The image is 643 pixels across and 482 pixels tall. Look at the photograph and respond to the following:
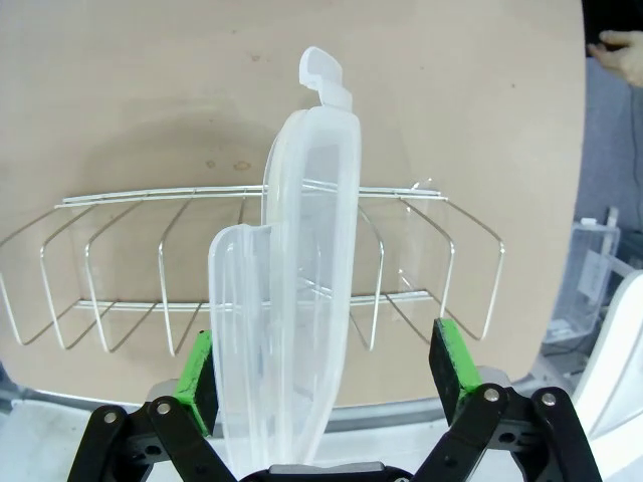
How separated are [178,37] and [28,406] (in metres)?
1.780

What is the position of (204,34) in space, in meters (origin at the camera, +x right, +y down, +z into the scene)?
(-0.082, -0.150, 0.217)

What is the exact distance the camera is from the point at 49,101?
0.211m

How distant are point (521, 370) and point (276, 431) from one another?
1.137 feet

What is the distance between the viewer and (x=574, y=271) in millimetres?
1397

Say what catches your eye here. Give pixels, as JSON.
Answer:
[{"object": "clear lid", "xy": [291, 300]}, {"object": "wire rack", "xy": [120, 260]}]

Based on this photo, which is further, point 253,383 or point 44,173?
point 44,173

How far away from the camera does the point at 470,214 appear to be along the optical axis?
0.943 feet

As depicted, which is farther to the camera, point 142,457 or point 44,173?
point 44,173

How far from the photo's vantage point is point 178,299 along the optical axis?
0.908 feet

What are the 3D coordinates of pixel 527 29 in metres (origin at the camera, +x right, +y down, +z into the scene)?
(0.179, -0.190, 0.240)

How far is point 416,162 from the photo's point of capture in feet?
0.877

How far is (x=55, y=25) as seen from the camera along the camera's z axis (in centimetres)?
19.0

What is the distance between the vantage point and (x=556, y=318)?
146.3 centimetres

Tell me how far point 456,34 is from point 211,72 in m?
0.187

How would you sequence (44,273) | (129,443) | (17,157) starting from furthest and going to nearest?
(44,273), (17,157), (129,443)

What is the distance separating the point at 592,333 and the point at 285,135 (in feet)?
6.948

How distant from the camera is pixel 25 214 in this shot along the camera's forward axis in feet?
0.769
